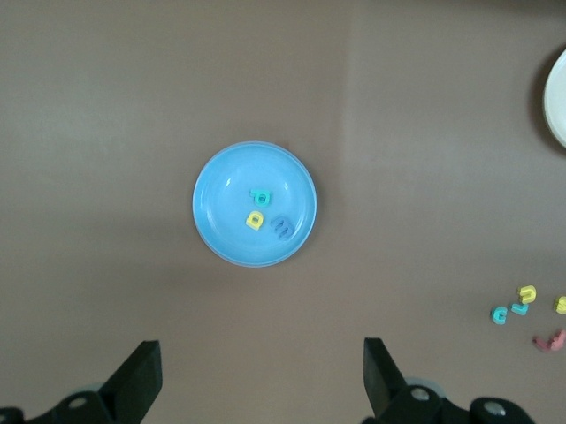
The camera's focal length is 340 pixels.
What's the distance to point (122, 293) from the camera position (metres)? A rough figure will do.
roughly 0.59 metres
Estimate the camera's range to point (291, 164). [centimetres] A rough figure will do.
roughly 55 centimetres
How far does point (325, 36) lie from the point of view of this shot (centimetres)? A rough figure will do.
roughly 54 centimetres
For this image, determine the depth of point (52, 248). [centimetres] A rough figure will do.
roughly 59 centimetres
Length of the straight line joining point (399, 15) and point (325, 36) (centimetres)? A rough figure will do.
roughly 12 centimetres
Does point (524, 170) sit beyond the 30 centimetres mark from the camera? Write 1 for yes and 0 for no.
1
